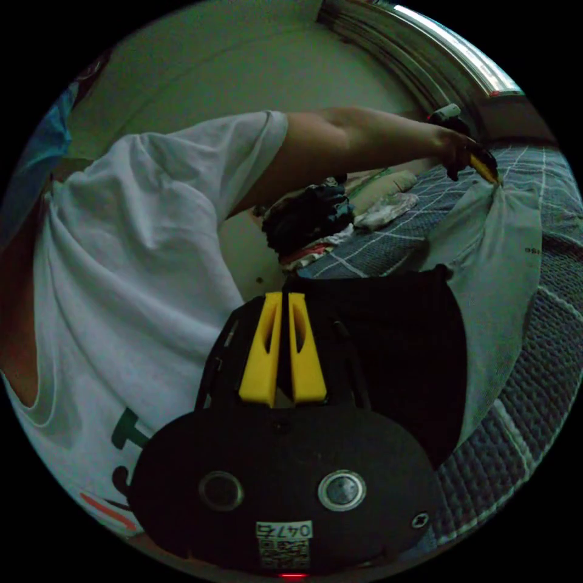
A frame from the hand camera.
> Which is closest to the camera between the surface at 413,260 and the surface at 342,194?
(A) the surface at 342,194
(B) the surface at 413,260
(B)
> Looking at this photo, would you say the surface at 333,268 is nearer to the camera than the surface at 286,263?
(A) No
(B) Yes
(B)
> Estimate the real-world distance between the surface at 359,269 and the surface at 333,268.
(A) 22.1 cm
(B) 7.1 cm
(C) 12.5 cm
(D) 38.9 cm
(C)
> Tell me how far it is between the surface at 342,194 and the surface at 269,285.
(A) 198.7 cm
(B) 102.0 cm
(B)
